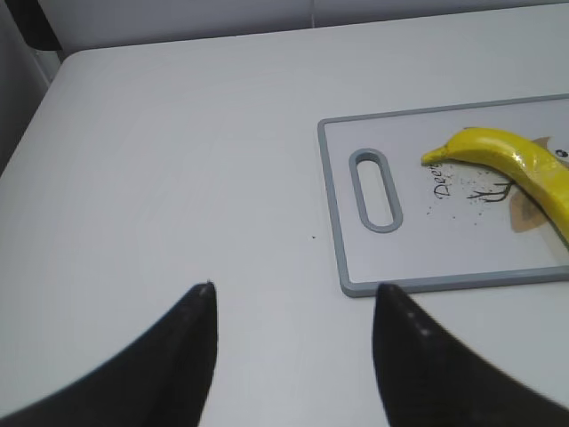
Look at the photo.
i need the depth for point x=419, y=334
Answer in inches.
Looks like 3.5 in.
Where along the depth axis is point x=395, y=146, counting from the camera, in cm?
Its depth is about 47.7 cm.
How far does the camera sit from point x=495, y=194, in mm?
Its depth is about 418 mm.
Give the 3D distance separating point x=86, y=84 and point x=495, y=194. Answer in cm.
Estimated: 55.0 cm.
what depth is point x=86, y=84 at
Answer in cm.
Roughly 62.6 cm from the viewpoint.
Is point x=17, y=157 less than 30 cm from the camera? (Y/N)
N
